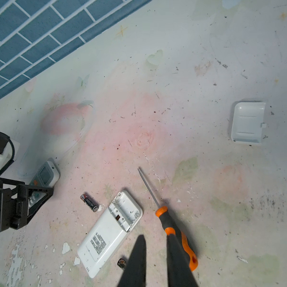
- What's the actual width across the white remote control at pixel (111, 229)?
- 53 mm
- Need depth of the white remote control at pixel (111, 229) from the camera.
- 255 mm
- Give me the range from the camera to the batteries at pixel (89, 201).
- 298 mm
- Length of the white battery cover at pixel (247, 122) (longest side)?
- 58 mm
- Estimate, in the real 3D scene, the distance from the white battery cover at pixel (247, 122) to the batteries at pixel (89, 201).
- 288 mm
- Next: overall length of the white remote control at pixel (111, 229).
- 129 mm
